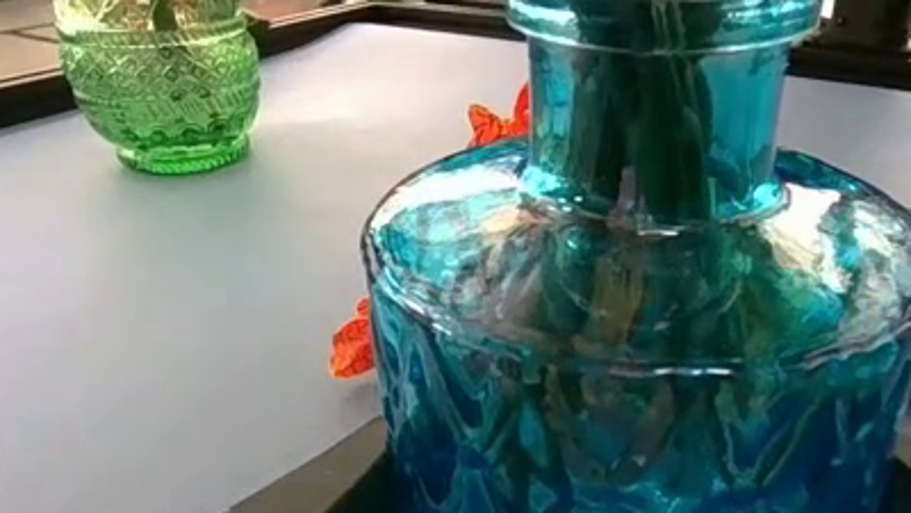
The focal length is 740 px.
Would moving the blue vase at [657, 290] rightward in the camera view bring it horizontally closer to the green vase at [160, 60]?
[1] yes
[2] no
2
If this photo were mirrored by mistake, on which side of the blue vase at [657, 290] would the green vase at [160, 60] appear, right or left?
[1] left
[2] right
2
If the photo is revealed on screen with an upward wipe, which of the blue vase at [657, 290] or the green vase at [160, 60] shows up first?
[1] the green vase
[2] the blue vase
2
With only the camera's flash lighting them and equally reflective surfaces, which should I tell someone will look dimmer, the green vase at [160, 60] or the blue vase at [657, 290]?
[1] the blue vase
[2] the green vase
2
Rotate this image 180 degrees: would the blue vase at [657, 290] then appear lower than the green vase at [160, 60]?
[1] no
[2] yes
1
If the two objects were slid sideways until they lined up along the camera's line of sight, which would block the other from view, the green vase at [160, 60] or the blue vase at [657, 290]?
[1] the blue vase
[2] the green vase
1
